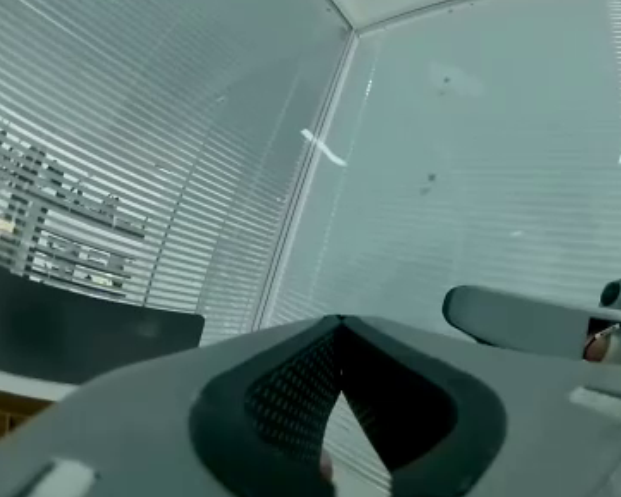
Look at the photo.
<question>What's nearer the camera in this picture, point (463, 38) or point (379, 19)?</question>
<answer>Point (463, 38)</answer>
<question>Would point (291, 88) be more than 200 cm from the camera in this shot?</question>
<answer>No</answer>
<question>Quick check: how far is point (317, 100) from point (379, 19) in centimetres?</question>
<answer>52.7 cm</answer>
